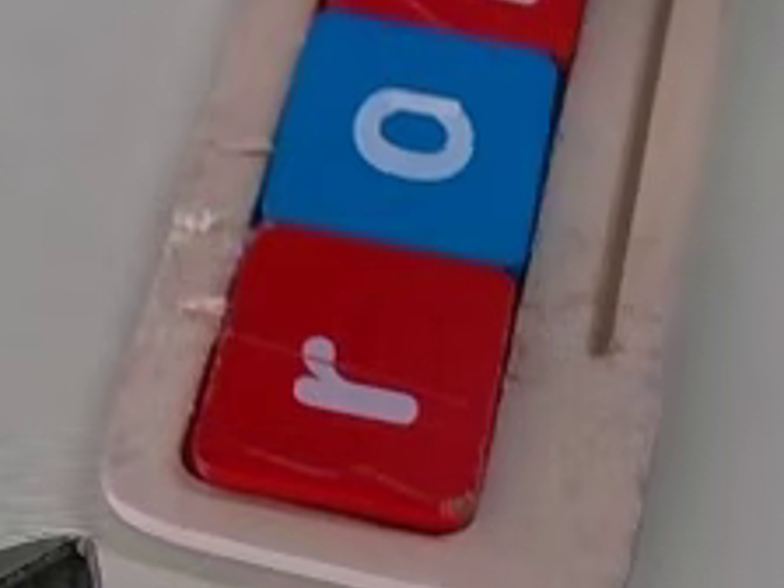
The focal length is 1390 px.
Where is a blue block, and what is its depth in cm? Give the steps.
Pixel: (418, 131)
Edges: (285, 112), (543, 164)
Size in pixels = √((543 − 285)² + (164 − 112)²) = 263 px
True size ≈ 2.9 cm
Depth = focal length × true size ÷ size in pixels = 1390 × 2.9 ÷ 263 = 15.3 cm
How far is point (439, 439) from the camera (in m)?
0.142
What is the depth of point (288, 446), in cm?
14.1
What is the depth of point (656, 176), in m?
0.162
